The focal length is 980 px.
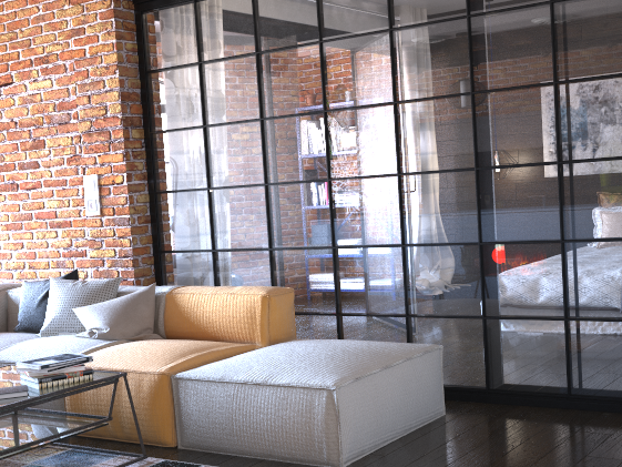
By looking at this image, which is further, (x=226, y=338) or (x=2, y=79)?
(x=2, y=79)

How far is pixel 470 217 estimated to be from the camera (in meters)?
5.04

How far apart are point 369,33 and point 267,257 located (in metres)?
1.40

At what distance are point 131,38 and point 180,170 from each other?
878 millimetres

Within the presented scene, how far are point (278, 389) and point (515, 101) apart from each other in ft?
6.13

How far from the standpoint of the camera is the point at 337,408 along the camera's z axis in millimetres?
3990

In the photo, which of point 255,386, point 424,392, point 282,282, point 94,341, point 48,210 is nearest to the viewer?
point 255,386

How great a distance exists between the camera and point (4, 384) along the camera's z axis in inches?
162

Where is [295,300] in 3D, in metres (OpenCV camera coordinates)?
(-0.09, 0.38, 5.65)

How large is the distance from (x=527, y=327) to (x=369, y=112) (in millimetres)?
1394

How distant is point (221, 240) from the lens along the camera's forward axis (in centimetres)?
591

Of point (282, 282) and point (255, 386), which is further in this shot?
point (282, 282)

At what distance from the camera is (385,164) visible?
5278 millimetres

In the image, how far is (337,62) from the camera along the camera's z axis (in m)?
5.38

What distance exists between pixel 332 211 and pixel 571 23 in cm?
158

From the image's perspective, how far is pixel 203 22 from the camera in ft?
19.2

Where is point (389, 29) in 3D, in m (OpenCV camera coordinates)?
(0.40, -1.06, 5.19)

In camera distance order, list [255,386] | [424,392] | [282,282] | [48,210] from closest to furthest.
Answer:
[255,386] → [424,392] → [282,282] → [48,210]

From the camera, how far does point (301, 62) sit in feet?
18.1

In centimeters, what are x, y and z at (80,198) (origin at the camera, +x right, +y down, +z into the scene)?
(-148, -23, 624)

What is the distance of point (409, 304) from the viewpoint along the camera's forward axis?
5258mm

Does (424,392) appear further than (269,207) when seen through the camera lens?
No

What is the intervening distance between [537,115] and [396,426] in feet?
5.39
